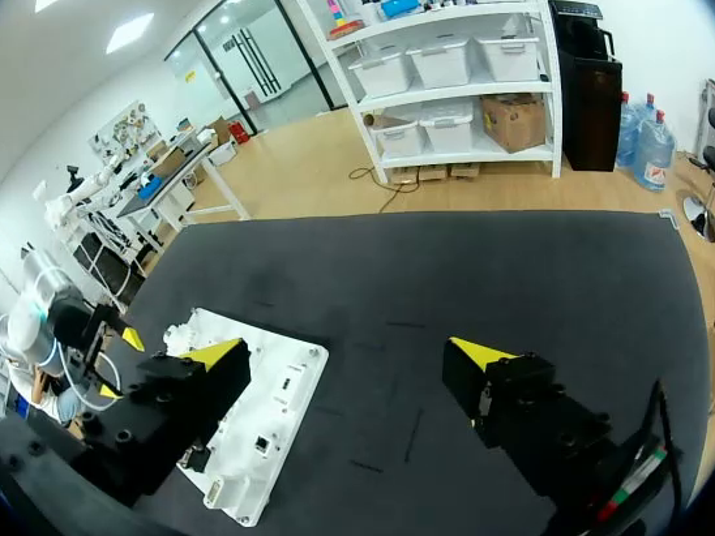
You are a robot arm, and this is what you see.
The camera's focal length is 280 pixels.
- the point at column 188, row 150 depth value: 5 feet
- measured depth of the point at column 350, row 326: 1 foot
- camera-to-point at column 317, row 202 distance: 6 feet
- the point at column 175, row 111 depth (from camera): 9 feet
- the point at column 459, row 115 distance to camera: 4 feet
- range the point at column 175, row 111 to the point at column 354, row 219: 14 feet
